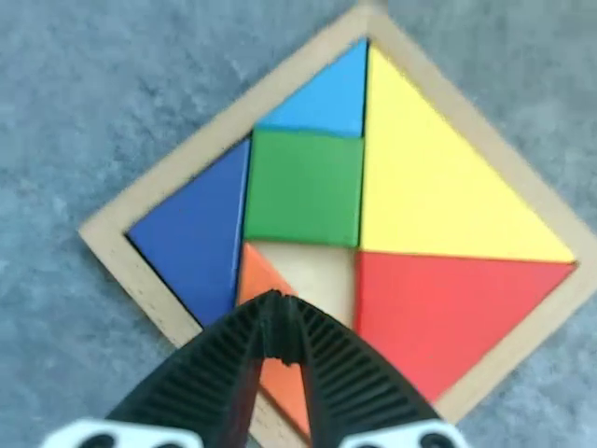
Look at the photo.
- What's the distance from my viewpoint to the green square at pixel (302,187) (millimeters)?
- The camera is 131 mm from the green square at pixel (302,187).
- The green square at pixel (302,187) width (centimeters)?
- My estimate is 3.5 cm.
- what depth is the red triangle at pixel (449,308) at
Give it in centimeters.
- Roughly 13.0 cm from the viewpoint.
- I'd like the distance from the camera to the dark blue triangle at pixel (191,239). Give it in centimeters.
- Its depth is about 12.8 cm.
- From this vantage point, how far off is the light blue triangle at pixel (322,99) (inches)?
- About 5.3 in from the camera.
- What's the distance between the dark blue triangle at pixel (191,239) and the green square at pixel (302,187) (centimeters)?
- Approximately 3.7 cm.
